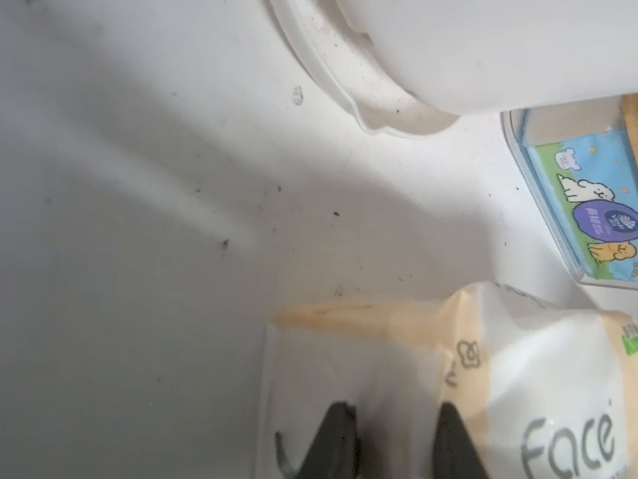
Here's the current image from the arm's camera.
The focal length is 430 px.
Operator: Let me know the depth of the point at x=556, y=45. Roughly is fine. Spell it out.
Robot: eight centimetres
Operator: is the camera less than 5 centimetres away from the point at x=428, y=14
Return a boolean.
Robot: false
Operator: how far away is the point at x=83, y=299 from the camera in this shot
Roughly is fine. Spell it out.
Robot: ten centimetres
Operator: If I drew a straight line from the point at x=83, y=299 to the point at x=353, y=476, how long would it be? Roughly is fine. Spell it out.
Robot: six centimetres
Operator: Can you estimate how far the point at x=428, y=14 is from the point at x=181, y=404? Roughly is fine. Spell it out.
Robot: ten centimetres
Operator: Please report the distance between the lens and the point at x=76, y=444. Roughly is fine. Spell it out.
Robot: ten centimetres
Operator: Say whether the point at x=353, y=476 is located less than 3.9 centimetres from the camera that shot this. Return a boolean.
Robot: false
